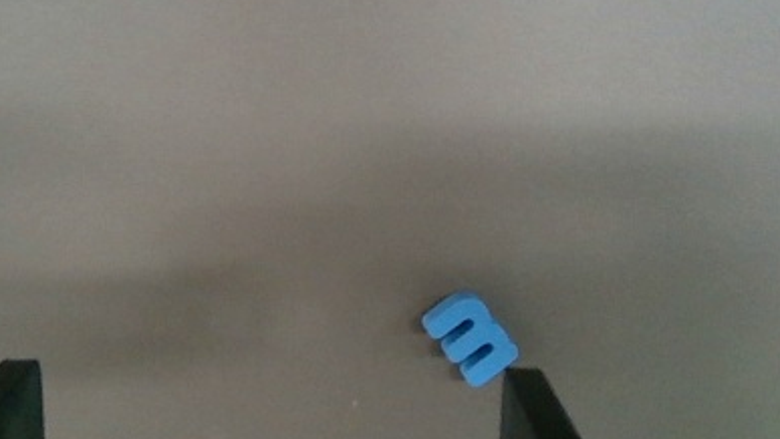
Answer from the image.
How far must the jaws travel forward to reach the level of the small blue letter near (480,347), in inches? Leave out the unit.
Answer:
5.5
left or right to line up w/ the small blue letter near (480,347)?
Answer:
right
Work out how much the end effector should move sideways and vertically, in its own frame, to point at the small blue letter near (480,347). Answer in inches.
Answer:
right 2.9; down 1.7
